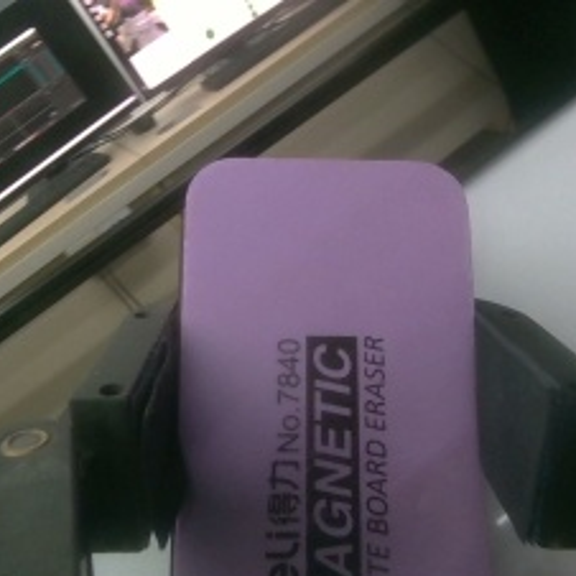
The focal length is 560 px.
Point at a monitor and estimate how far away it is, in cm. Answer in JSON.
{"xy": [21, 93], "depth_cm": 150.4}
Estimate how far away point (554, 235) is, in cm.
12.1
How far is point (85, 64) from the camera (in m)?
1.53
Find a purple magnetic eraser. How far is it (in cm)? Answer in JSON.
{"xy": [332, 516], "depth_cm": 8.5}
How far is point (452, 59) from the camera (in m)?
1.41
